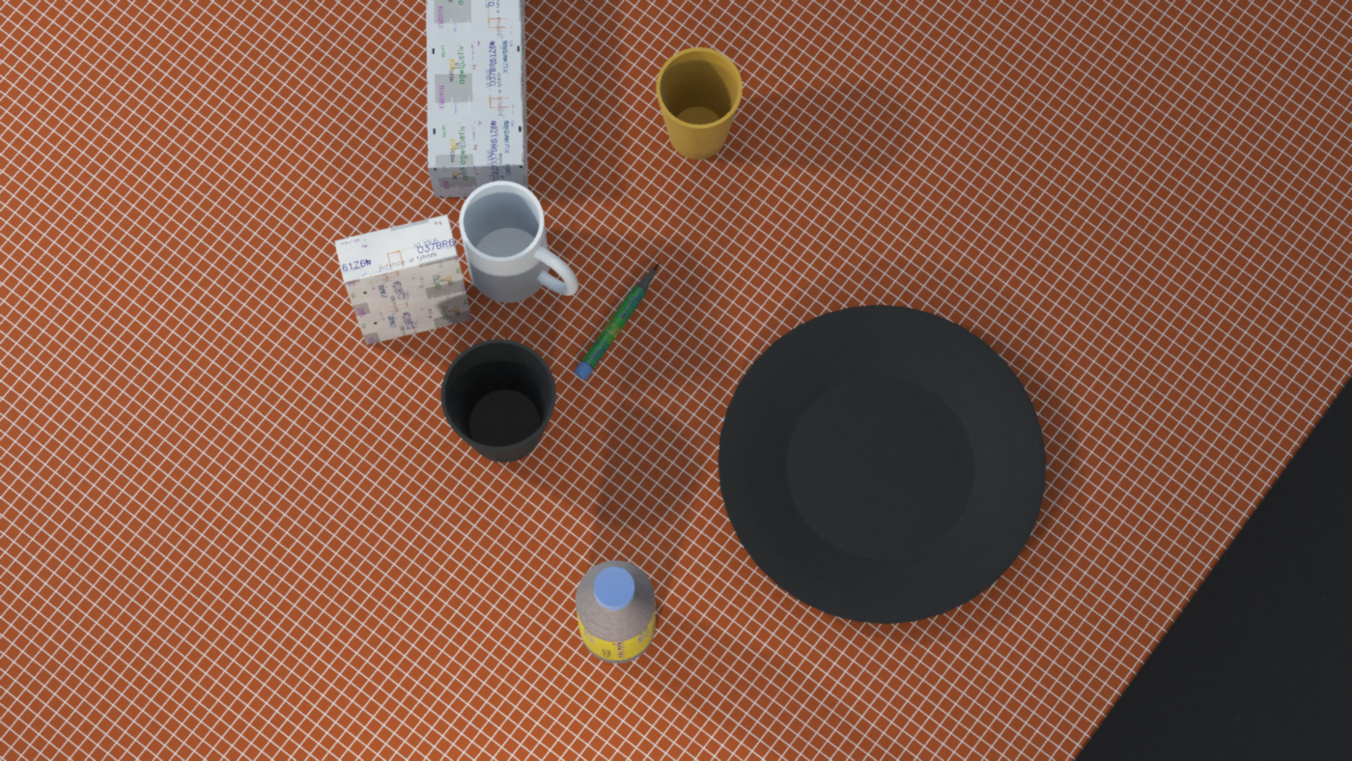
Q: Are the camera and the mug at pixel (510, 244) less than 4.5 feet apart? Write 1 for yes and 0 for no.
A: 0
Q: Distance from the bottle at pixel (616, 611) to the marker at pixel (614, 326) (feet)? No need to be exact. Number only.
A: 1
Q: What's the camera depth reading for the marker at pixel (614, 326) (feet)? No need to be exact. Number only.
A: 8
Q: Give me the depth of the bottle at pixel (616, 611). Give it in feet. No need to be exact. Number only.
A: 7
